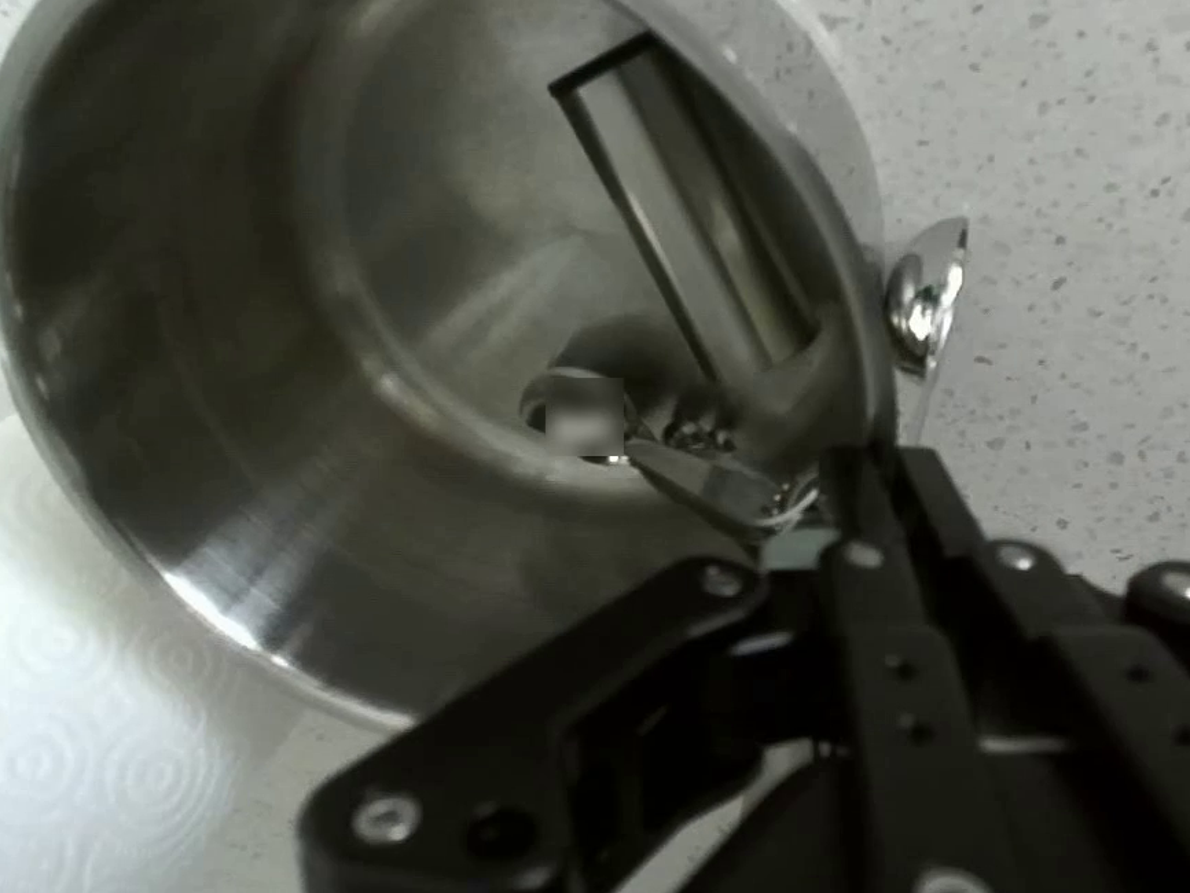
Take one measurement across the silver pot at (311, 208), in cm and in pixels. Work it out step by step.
Actual span: about 18.6 cm
Edges: (39, 444), (807, 36)
Span in the image = sqrt((807 - 39)^2 + (444 - 36)^2) = 870 px
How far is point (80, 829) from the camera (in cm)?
21.4
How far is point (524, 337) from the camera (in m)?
0.269
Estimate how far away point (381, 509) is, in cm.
25.9
